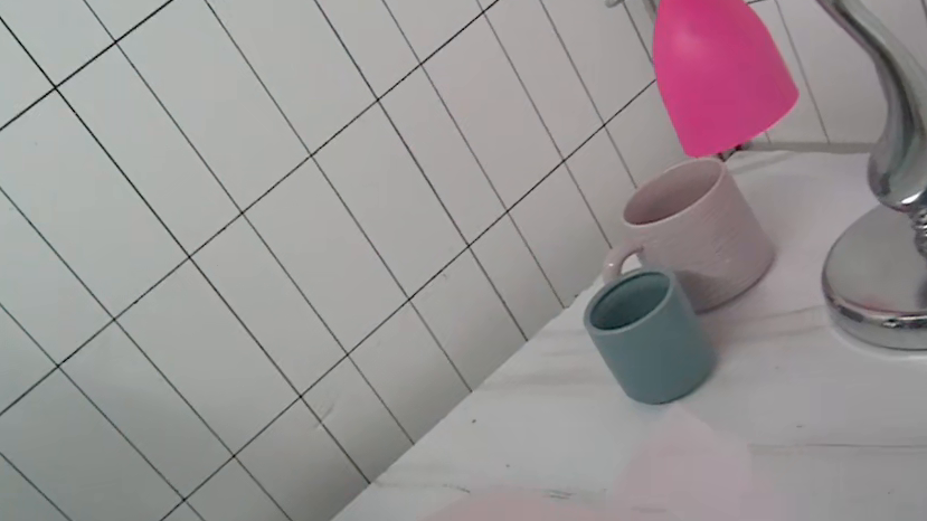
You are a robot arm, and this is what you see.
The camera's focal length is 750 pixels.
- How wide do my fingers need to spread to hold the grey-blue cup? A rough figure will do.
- 7 centimeters
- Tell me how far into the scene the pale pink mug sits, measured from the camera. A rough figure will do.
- 59 centimeters
